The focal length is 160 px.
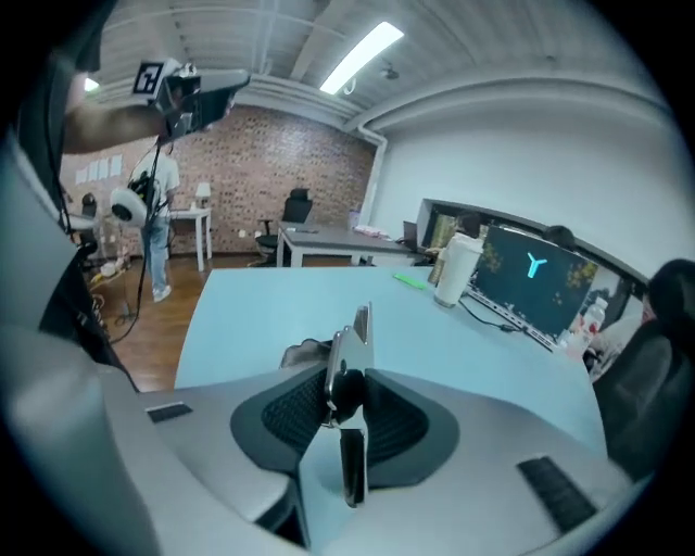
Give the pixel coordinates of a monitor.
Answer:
[531,276]

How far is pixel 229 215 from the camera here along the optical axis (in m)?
1.793

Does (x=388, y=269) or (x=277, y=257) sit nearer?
(x=388, y=269)

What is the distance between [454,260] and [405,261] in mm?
1701

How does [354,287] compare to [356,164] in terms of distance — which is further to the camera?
[356,164]

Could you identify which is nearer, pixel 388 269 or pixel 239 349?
pixel 239 349

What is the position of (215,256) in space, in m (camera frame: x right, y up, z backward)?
(-1.860, 0.235, -1.869)

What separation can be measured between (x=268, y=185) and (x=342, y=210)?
120.6 centimetres

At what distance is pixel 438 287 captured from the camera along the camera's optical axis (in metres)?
0.400

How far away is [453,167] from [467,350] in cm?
203.2

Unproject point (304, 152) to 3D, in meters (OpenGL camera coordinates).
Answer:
(-0.629, 1.714, -1.927)

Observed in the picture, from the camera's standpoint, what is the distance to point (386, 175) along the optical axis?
7.232 feet

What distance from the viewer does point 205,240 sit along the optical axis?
1.720 metres

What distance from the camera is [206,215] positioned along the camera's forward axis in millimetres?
1565

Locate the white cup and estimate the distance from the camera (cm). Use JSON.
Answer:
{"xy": [455, 272], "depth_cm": 35.6}

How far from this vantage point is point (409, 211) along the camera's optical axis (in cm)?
195.2

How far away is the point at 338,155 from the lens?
2.157m

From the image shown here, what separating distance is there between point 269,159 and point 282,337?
2432 mm

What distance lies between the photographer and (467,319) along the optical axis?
0.336 metres
